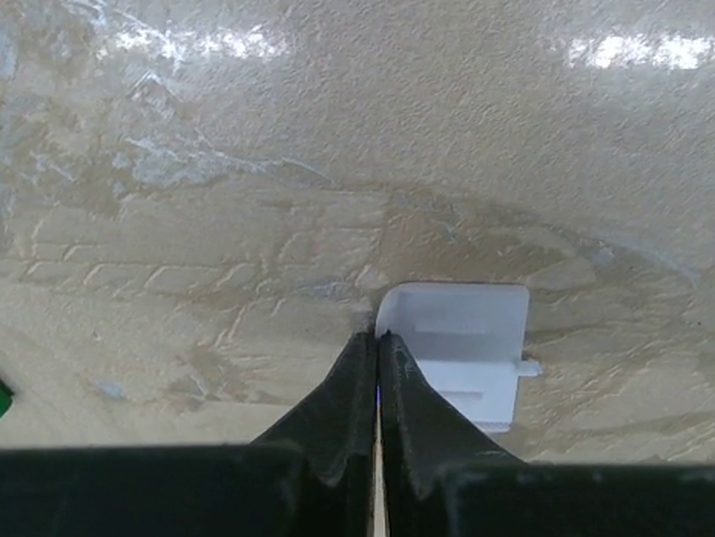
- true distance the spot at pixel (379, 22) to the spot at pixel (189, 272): 7.5 centimeters
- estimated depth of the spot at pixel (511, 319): 14.2 centimeters
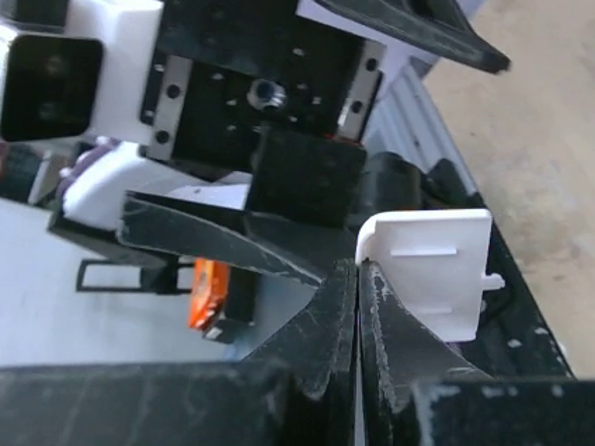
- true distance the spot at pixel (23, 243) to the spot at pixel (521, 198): 258.1 centimeters
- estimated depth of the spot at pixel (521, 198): 50.2 centimeters
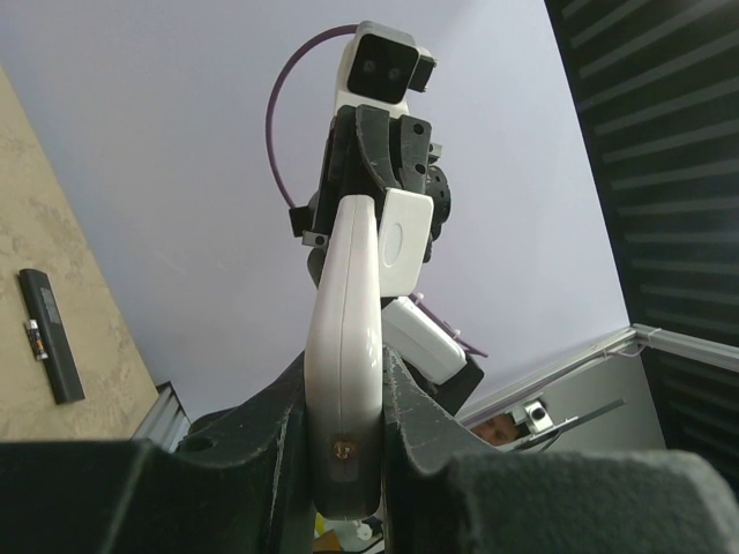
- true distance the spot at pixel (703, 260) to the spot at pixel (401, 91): 247.1 centimeters
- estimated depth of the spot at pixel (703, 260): 219.6 centimeters
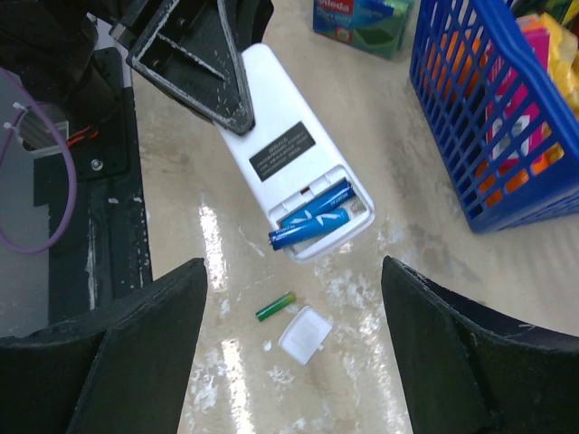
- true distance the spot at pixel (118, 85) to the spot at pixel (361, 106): 32.0 centimeters
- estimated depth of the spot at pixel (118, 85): 46.6 centimeters
